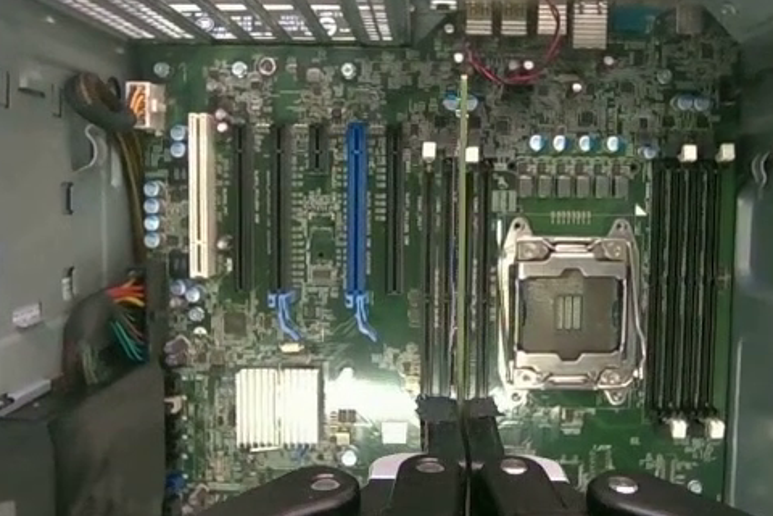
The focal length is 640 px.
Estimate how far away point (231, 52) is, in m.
0.34
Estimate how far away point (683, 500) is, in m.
0.10
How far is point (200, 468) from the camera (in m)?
0.35
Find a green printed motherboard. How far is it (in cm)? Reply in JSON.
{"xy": [334, 216], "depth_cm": 34.6}
